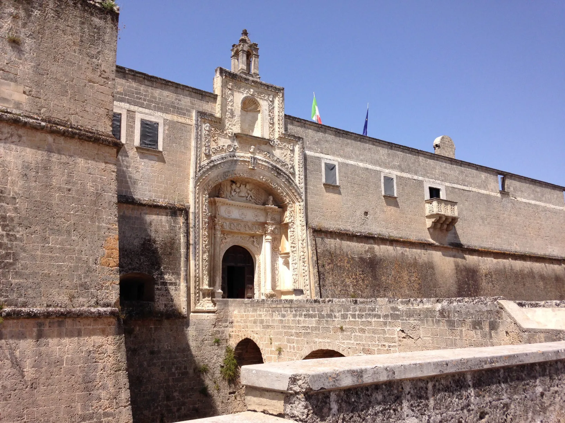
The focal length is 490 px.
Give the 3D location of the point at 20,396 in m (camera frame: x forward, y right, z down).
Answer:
(7.27, -3.89, 2.75)

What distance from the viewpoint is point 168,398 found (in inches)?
467

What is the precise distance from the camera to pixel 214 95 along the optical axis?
14891 millimetres

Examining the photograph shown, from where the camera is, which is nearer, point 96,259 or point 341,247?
point 96,259

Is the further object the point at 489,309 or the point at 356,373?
the point at 489,309

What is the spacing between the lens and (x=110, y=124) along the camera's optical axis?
9.43 m

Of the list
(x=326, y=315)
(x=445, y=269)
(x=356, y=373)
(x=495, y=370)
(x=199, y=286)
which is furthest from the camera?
(x=445, y=269)

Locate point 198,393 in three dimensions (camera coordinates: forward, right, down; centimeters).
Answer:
(1227, -210, 457)

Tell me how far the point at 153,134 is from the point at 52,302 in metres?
6.61

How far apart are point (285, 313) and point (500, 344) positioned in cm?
524

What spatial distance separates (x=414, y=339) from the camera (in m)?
7.83

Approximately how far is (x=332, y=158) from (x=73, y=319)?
445 inches

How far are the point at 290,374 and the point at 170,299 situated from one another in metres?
10.2

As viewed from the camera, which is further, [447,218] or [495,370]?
[447,218]

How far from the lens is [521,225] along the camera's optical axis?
2373cm

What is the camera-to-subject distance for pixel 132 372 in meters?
11.4

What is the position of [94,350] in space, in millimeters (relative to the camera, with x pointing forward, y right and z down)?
(8227, -3151, 2343)

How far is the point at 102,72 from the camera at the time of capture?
949 centimetres

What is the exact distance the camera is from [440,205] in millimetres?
19734

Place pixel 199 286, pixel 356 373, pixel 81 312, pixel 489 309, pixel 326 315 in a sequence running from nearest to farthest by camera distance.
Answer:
1. pixel 356 373
2. pixel 489 309
3. pixel 81 312
4. pixel 326 315
5. pixel 199 286

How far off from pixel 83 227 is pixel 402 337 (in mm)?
5779

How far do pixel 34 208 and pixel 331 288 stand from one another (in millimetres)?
10089

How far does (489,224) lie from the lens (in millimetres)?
22234
